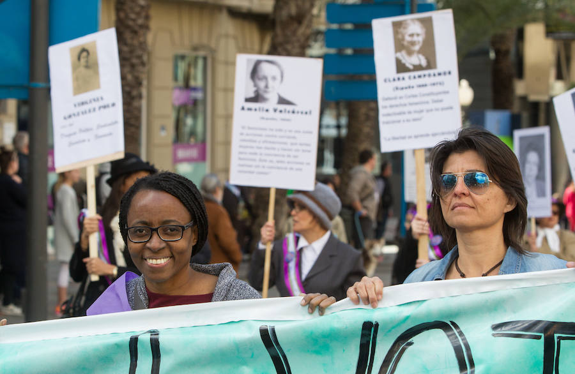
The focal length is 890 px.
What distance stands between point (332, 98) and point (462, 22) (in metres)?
7.31

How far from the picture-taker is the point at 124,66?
11.1 meters

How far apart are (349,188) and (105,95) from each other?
8300 mm

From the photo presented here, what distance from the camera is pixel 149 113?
17.7 meters

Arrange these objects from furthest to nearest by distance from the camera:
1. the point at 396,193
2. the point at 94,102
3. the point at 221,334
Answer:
1. the point at 396,193
2. the point at 94,102
3. the point at 221,334

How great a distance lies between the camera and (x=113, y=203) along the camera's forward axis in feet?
19.5

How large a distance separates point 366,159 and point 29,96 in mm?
8039

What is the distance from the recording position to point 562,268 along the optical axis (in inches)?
127

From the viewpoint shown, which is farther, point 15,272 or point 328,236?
point 15,272

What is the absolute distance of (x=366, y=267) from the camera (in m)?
13.4

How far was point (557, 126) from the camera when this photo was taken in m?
32.2

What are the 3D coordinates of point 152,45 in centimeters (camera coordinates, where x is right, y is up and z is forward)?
(-270, 283, 1778)

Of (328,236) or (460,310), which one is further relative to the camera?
(328,236)

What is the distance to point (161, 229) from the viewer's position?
314 cm

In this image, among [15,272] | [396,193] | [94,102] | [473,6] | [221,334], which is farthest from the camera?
[396,193]

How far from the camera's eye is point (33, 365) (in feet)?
9.86

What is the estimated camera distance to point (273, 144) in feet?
20.3

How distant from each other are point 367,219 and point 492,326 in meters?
10.4

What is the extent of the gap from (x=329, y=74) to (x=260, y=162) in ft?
19.8

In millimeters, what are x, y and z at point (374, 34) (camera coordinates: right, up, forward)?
(575, 1017, 5918)

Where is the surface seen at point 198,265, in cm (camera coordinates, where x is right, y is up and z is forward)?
(-33, -30, 334)

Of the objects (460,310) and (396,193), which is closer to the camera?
(460,310)

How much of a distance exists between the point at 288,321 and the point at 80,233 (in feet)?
9.81
